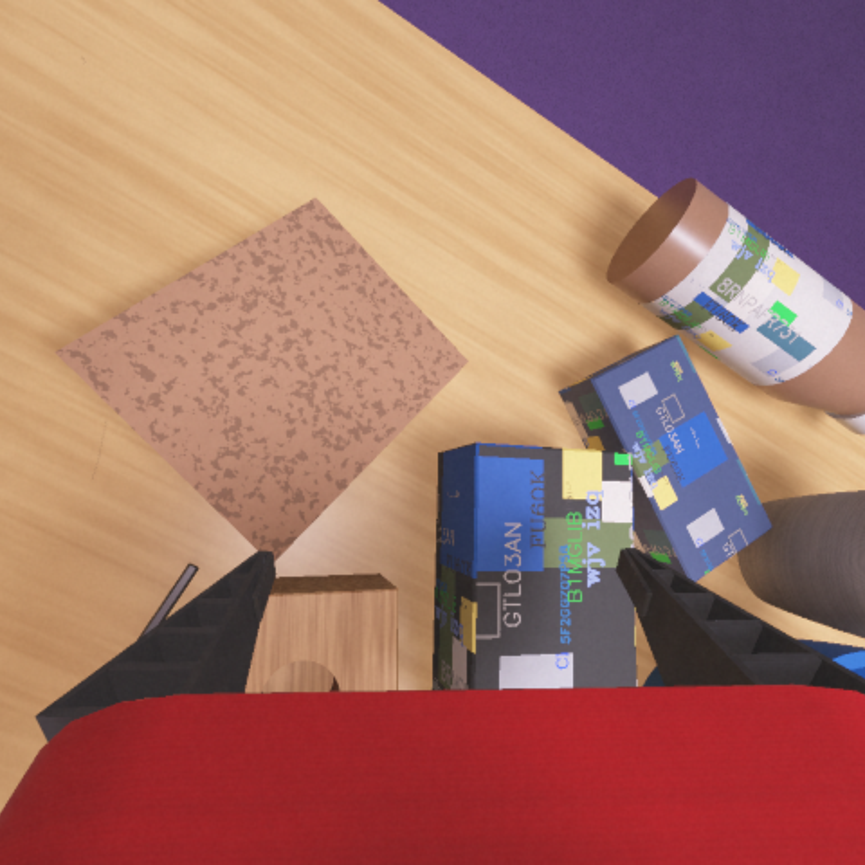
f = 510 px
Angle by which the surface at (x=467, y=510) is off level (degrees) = 88 deg
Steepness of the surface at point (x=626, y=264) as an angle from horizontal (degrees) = 90 deg
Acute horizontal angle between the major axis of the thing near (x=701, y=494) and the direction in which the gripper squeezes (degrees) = 63 deg
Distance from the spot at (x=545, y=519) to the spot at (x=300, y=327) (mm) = 100 mm
